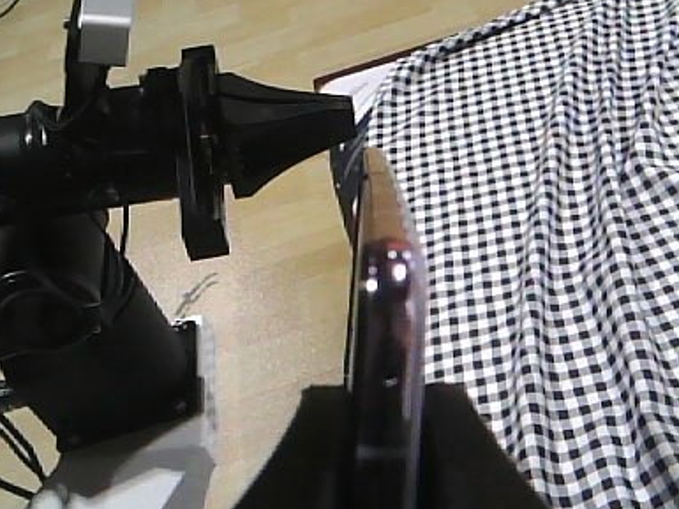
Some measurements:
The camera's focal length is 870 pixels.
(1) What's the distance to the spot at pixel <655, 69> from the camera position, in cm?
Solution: About 107.8 centimeters from the camera.
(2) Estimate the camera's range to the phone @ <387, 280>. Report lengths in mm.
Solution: Approximately 105 millimeters.
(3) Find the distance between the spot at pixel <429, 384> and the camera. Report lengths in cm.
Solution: Somewhere near 12.0 centimeters.
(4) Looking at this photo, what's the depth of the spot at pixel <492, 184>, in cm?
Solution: Depth: 103.4 centimeters.
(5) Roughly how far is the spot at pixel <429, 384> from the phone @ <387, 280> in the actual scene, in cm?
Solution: That's roughly 2.2 centimeters.
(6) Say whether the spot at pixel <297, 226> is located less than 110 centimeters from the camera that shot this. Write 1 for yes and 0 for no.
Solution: 0
